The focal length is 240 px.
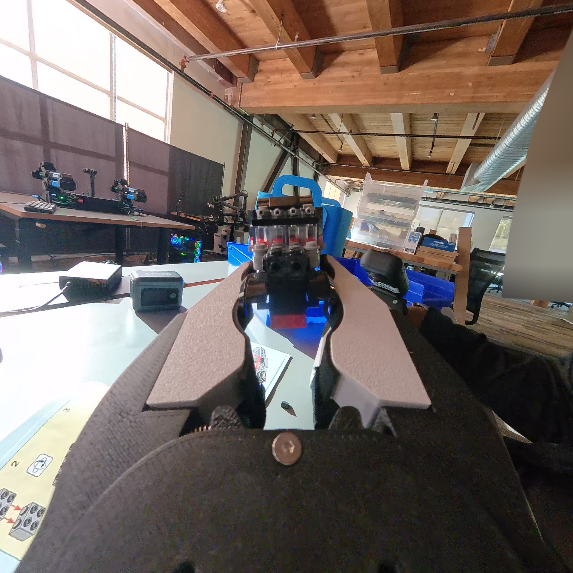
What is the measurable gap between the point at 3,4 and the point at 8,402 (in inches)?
168.87

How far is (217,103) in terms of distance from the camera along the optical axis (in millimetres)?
4507

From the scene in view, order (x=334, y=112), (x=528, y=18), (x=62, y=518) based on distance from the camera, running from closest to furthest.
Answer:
(x=62, y=518)
(x=528, y=18)
(x=334, y=112)

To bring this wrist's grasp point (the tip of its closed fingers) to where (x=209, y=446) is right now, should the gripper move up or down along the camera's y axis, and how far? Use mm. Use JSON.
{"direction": "down", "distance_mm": 50}

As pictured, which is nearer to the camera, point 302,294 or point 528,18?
point 302,294

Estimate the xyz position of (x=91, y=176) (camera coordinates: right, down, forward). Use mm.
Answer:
(-1712, -965, 2110)

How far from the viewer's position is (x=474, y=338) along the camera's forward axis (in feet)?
1.139

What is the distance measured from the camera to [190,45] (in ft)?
11.868

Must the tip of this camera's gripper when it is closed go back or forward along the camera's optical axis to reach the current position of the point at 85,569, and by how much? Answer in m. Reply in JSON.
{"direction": "back", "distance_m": 0.116}

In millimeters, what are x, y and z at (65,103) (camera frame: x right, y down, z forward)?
(-2461, -2036, 2677)

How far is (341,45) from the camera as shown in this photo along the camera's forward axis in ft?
11.145

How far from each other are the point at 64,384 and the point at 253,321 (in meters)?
0.266

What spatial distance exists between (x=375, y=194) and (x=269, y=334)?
1791mm

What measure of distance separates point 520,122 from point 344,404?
165.68 inches

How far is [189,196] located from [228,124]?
1.803 metres

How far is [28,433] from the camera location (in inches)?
6.08

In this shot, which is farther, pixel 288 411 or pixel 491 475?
pixel 288 411

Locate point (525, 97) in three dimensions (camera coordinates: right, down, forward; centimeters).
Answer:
(271.1, -214.8, 273.1)

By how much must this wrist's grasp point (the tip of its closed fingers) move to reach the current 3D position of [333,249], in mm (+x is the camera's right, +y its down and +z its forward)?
(158, -107, 654)

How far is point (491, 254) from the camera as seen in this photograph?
206.9cm

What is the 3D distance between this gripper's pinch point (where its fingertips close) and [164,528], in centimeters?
12.7

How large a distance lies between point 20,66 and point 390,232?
406.2cm

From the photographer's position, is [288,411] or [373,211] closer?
[288,411]

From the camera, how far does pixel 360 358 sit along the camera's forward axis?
7.4 centimetres

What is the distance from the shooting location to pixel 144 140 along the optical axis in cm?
350.9

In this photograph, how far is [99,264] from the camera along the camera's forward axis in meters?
0.493

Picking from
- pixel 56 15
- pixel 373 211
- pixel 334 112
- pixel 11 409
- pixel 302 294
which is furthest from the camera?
pixel 334 112
